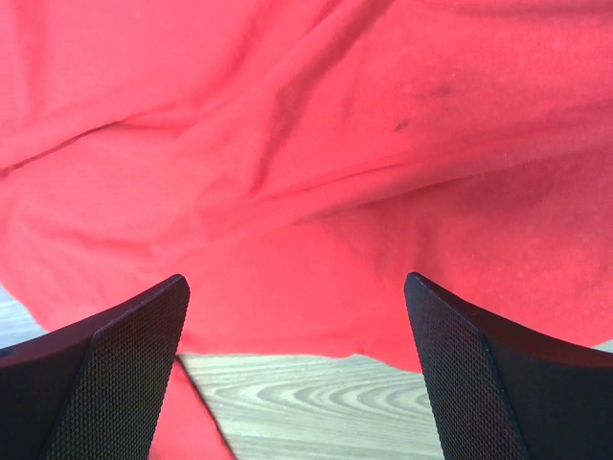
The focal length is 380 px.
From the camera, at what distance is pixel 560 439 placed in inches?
2.37

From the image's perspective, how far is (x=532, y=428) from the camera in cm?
6.5

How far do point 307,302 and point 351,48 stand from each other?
145mm

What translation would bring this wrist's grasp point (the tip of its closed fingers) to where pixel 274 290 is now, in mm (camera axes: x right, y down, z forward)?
(-16, 18, 95)

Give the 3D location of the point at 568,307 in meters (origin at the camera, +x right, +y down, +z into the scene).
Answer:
(0.119, 0.035, 0.171)

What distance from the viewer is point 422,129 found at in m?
0.170

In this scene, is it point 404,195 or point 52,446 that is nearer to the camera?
point 52,446

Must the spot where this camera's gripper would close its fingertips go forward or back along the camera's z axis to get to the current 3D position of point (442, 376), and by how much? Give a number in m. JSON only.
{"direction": "back", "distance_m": 0.040}

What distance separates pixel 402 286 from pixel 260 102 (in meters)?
0.124

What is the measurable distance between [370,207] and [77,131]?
0.712 ft

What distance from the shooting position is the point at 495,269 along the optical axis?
0.587 ft

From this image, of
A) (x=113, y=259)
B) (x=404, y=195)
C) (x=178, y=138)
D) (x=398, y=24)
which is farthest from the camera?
(x=113, y=259)

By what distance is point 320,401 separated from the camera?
10.37 inches

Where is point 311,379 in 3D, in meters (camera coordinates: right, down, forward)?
(0.002, 0.101, 0.259)

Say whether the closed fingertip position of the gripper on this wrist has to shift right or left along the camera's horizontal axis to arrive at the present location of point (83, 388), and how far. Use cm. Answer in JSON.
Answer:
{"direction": "left", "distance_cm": 4.3}

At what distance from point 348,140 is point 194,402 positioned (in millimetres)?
273

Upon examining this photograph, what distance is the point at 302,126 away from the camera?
0.194m

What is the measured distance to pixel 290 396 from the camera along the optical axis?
275mm

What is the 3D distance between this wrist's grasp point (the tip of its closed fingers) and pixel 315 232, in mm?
69

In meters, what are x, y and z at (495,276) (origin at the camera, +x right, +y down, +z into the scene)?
(0.090, 0.021, 0.180)

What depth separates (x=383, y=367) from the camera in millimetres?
230

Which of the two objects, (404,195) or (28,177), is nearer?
(404,195)

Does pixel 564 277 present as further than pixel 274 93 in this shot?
No

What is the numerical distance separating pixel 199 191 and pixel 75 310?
22.2 cm

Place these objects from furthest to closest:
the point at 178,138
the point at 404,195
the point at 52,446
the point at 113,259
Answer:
the point at 113,259 > the point at 178,138 > the point at 404,195 > the point at 52,446

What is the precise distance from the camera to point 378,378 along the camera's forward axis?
0.769 feet

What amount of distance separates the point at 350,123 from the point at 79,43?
19.0 centimetres
